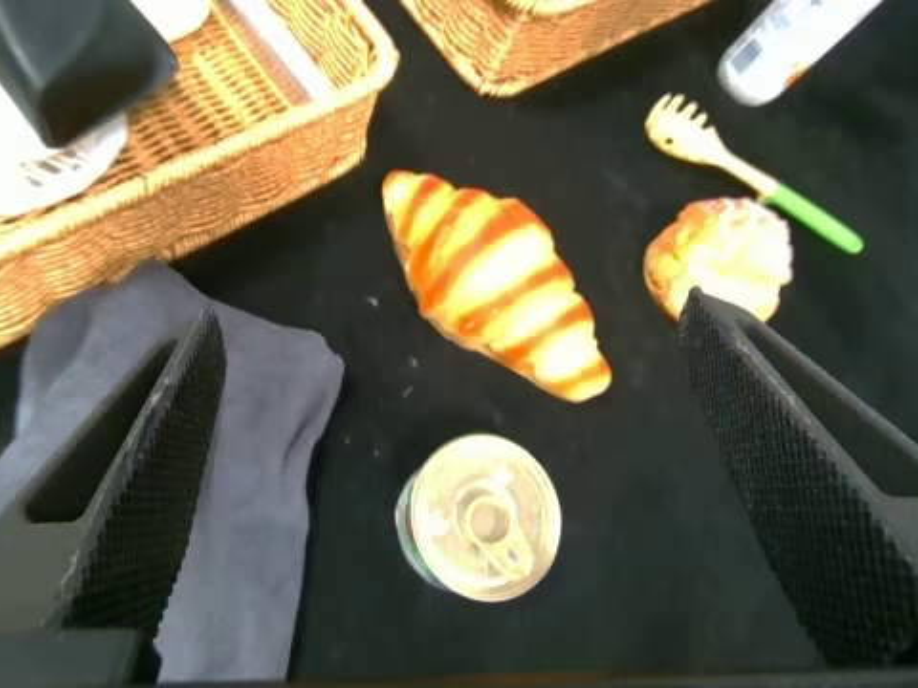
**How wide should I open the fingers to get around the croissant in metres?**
A grasp on the croissant requires a jaw opening of about 0.075 m.

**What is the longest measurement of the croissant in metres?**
The actual length of the croissant is close to 0.125 m.

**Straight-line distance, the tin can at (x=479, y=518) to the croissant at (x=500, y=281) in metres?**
The tin can and the croissant are 0.111 m apart.

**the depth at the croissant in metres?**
Along the camera's viewing axis, the croissant is 0.298 m out.

